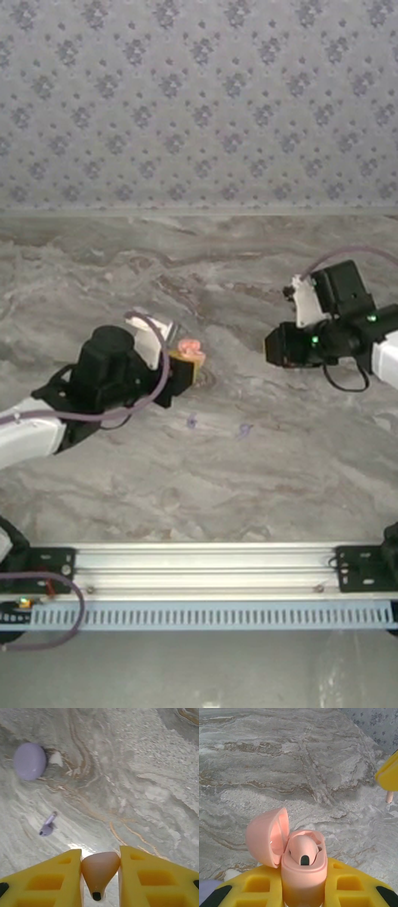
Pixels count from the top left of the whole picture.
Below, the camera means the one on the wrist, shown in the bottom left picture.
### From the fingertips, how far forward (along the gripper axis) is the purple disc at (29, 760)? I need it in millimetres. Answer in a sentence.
The forward offset of the purple disc at (29, 760) from the gripper's fingertips along the gripper's axis is 184 mm.

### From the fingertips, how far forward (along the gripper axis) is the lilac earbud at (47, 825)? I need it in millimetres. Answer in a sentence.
The forward offset of the lilac earbud at (47, 825) from the gripper's fingertips along the gripper's axis is 153 mm.

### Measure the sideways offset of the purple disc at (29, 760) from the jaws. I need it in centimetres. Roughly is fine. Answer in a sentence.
For the fingers to line up with the purple disc at (29, 760), the hand should shift 9 cm left.

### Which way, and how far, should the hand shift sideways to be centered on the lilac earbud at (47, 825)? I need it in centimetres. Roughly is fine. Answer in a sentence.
For the fingers to line up with the lilac earbud at (47, 825), the hand should shift 7 cm left.

